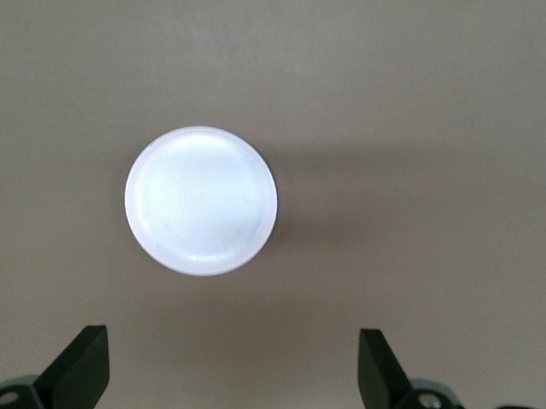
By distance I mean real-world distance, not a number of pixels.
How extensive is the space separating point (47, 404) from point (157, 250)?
0.435 metres

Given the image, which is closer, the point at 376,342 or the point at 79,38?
the point at 376,342

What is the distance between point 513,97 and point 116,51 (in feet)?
1.573

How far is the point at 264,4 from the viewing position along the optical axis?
1.573 ft

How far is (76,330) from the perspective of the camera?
572mm

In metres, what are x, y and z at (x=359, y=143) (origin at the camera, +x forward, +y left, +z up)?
(0.523, -0.105, 0.075)

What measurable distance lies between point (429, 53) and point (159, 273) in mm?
432

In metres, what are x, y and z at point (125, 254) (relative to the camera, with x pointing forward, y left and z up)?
(0.549, 0.191, -0.064)

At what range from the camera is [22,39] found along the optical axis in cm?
48.1

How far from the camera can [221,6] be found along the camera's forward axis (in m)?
0.478

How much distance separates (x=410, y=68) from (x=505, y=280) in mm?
306

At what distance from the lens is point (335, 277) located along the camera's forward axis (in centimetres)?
56.4

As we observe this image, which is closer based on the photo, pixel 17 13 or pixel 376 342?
pixel 376 342

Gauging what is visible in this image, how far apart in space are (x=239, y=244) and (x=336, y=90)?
0.738 ft

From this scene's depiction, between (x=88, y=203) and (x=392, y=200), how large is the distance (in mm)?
382

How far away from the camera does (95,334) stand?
0.142 meters

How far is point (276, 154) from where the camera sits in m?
0.525

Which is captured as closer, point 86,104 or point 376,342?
point 376,342

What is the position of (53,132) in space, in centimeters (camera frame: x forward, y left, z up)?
(50.9, 26.7, 8.7)

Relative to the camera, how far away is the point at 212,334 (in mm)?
578

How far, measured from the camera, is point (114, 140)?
1.686ft
